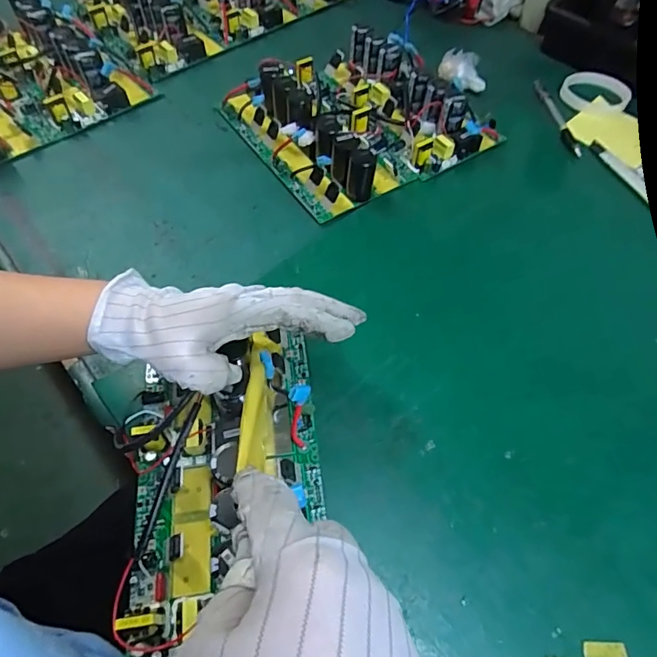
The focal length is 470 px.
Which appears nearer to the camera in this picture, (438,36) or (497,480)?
(497,480)

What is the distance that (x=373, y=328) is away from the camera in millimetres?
444

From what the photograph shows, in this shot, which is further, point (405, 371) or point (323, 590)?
point (405, 371)

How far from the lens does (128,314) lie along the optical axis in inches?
12.35

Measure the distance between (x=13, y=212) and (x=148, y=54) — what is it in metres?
0.290

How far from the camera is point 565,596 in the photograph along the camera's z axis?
33.5cm

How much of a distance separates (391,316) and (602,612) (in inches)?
10.96

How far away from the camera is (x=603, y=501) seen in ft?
1.213

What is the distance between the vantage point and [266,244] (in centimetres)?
49.2

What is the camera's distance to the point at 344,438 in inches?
15.36

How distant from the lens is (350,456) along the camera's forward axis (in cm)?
38.3

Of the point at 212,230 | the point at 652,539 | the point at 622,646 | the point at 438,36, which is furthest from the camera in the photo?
the point at 438,36

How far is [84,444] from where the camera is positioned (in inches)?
44.56

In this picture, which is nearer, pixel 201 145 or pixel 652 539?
pixel 652 539

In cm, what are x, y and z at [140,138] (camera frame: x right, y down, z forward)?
(-23.1, -23.3, 57.9)

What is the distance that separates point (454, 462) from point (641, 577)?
15.0 centimetres

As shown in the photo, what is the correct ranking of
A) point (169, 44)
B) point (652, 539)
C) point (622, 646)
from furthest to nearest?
point (169, 44)
point (652, 539)
point (622, 646)

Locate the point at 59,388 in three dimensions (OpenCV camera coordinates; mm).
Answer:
(-660, 147, 1156)

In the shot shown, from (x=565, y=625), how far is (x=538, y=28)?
0.806 meters

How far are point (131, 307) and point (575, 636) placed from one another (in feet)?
1.233

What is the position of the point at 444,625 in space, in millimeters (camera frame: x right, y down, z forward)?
(80, 204, 324)

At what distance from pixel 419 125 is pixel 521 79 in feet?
0.732

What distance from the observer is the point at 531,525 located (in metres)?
0.359
